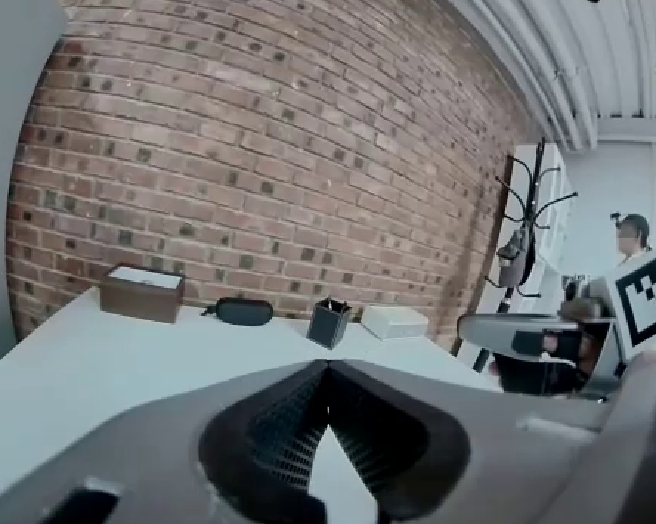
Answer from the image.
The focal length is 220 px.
(1) Check whether the distance from the camera to pixel 350,92 exceeds 400 mm. Answer yes or no.
Solution: Yes.
(2) Is it the case that pixel 265,294 is closer to the camera than pixel 501,304? Answer yes or no.
Solution: Yes.
(3) Is pixel 238,183 located more distant from the camera compared to pixel 169,381? Answer yes or no.
Solution: Yes.
(4) Range to pixel 417,366? (Unit: mm)
Solution: 639 mm.
(5) How far does pixel 405,357 lie from the point of view of this shot? (Unit: mm)
Solution: 680 mm.
